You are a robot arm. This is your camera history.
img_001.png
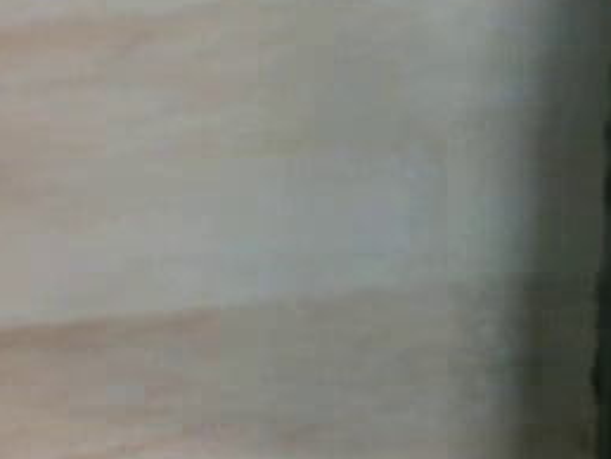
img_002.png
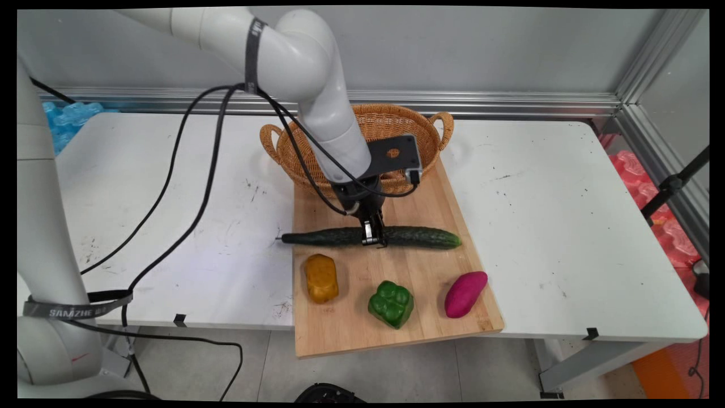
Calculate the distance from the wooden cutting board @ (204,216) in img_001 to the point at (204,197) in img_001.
0.3cm.

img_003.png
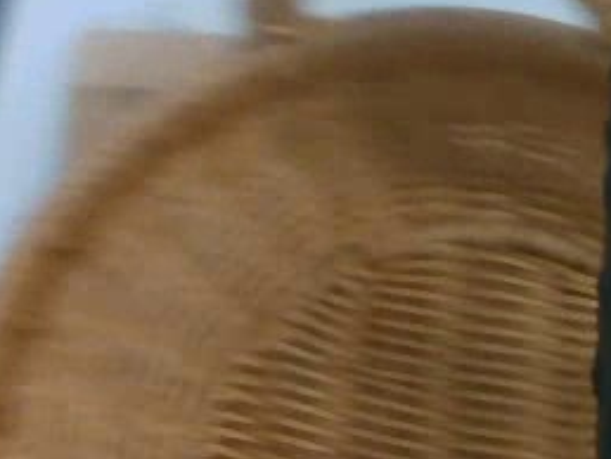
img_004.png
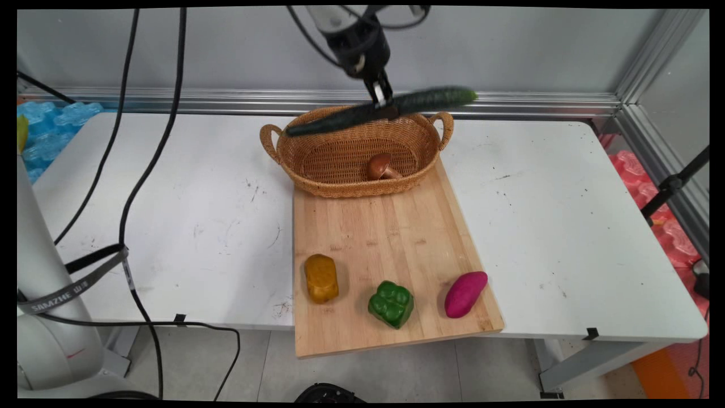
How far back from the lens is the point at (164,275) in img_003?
41.7cm.

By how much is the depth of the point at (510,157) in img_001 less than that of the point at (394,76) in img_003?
17.2cm.

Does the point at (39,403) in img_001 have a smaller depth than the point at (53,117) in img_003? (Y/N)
Y.

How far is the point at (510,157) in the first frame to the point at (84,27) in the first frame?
7.1cm.

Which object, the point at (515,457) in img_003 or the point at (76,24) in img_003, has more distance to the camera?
The point at (76,24) in img_003.

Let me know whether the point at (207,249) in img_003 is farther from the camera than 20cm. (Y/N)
Y.

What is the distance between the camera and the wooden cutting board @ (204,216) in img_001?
23.6cm.

